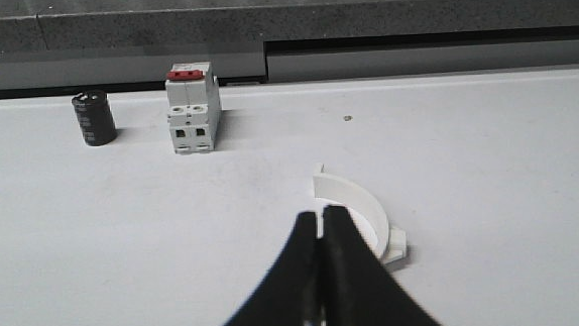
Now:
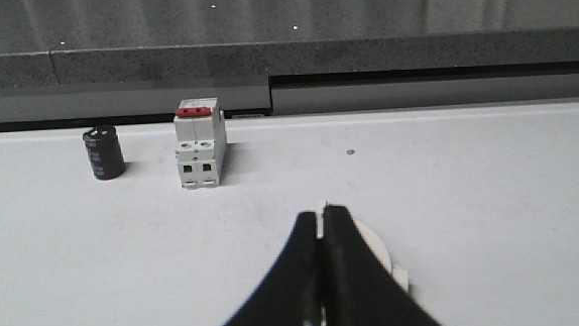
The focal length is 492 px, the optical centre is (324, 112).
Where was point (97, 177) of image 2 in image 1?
[87, 142]
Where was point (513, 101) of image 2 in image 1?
[514, 68]
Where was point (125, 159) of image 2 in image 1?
[117, 126]
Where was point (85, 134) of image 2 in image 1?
[74, 99]
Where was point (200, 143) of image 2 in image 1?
[192, 108]
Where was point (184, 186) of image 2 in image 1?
[177, 151]
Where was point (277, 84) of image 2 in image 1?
[273, 50]
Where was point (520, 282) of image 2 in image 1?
[521, 242]
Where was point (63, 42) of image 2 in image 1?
[51, 7]
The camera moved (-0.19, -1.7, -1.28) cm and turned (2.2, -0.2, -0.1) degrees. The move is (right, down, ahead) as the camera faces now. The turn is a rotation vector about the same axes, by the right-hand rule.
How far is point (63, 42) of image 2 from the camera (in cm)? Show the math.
Same point in image 1: (51, 7)
Lens distortion: small
Without the rotation = (51, 7) rotated by (-2.2, 0.2, 0.1) degrees = (55, 26)
Parallax in y = 26 - 42 = -16 px
Pixels from centre = 26 - 112 = -86 px
Depth = (focal length × move down - pixels from centre × move ahead) / parallax = (492 × (-1.7) - (-86) × (-1.28)) / (-16) = (-836.4 - 110.08) / (-16) = -946.48 / (-16) = 59.2 cm
